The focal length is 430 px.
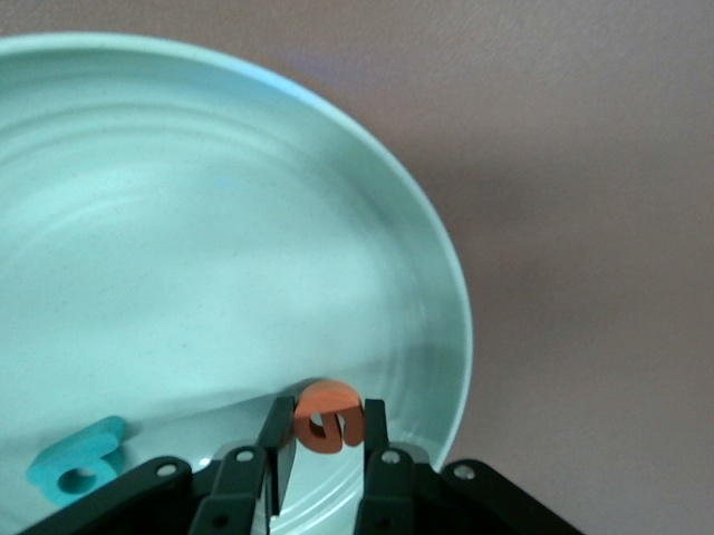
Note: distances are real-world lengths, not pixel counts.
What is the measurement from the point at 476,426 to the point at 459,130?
0.417 feet

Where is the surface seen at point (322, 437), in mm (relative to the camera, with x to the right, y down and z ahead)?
(-13, 59, 151)

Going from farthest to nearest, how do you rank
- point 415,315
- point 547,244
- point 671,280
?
point 671,280
point 547,244
point 415,315

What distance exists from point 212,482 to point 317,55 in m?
0.129

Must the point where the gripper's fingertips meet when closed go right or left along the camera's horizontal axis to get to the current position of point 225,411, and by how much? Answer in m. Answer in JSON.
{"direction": "left", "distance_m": 0.038}

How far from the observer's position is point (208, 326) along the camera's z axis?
0.483ft

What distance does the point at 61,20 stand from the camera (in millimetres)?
119

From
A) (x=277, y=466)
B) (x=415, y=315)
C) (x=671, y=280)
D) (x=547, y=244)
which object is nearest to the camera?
(x=277, y=466)

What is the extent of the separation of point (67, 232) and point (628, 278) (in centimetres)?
21.5

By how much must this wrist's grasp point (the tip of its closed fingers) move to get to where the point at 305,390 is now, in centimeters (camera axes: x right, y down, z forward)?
(-0.9, -1.6, -1.0)

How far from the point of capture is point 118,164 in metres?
0.126

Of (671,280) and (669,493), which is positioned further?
(669,493)

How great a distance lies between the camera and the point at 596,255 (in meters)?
0.181

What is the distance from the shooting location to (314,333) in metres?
0.156

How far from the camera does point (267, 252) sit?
14.4 cm

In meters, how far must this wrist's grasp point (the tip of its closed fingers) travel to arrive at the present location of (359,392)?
0.016

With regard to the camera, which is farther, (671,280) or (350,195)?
(671,280)

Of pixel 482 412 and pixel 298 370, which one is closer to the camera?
pixel 298 370

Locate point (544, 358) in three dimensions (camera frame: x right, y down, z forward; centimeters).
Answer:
(8.2, 4.0, 19.0)

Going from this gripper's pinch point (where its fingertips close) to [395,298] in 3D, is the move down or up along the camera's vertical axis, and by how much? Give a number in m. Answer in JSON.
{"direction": "up", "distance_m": 0.049}

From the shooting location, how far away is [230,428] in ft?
0.523

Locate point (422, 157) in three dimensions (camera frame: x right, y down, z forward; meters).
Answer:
(0.022, -0.040, 0.153)

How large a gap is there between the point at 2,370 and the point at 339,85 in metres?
0.141

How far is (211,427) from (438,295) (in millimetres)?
96

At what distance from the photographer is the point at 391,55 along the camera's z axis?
0.462 ft

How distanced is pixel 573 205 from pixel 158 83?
15.3 cm

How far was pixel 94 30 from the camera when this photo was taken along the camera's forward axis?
12.1 cm
